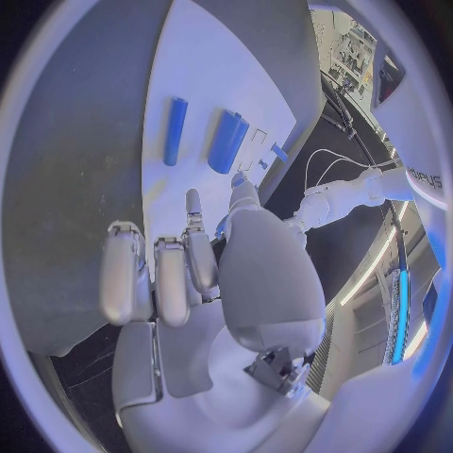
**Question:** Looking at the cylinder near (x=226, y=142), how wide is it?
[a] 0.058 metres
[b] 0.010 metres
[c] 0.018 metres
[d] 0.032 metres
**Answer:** [d]

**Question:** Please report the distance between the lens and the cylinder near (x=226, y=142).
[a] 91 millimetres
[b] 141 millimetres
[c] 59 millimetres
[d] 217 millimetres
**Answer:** [b]

